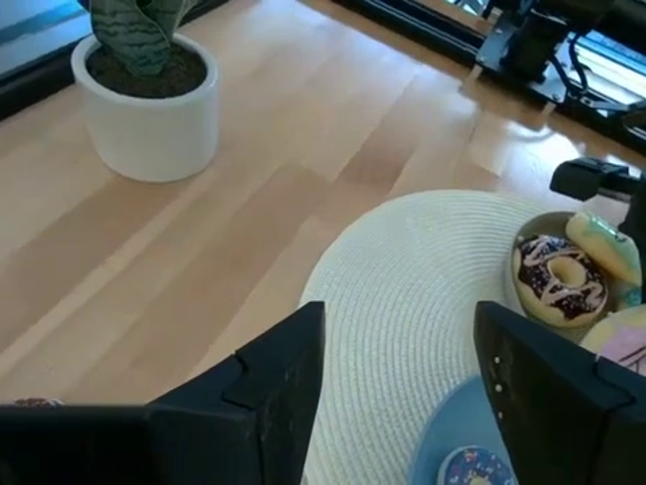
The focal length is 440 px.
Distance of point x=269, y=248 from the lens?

About 0.341 m.

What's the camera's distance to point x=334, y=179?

About 0.399 m.

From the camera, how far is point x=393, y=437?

About 0.269 m.

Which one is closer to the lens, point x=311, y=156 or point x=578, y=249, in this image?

Point x=578, y=249.

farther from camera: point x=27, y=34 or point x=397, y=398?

Point x=27, y=34.

